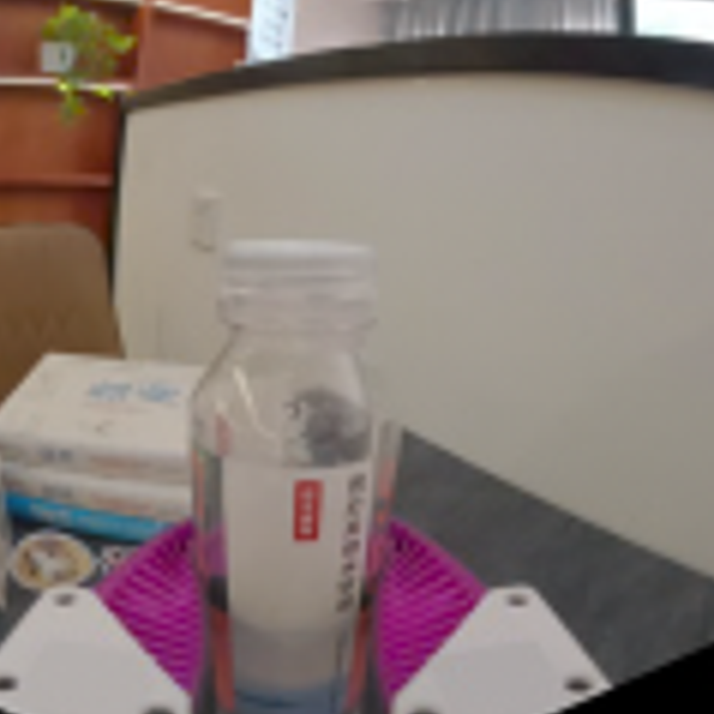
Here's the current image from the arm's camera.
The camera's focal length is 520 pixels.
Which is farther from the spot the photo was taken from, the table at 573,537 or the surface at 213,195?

The surface at 213,195

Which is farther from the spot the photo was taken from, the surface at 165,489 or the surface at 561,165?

The surface at 561,165

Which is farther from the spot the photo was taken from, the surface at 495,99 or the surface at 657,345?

The surface at 495,99

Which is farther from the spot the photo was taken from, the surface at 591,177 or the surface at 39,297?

The surface at 39,297

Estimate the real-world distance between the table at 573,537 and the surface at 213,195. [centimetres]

About 71.5 cm

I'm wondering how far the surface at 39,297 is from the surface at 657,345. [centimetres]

About 92.7 cm

